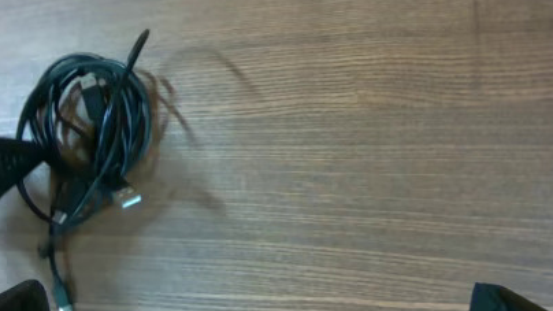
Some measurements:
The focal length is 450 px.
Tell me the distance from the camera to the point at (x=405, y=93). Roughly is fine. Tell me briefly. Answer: 287 millimetres.
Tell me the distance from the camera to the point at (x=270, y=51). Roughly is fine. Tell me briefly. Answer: 311 millimetres.
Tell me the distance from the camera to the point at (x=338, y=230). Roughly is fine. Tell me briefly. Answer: 282 millimetres.
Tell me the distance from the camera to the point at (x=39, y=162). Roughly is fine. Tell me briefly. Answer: 311 millimetres.
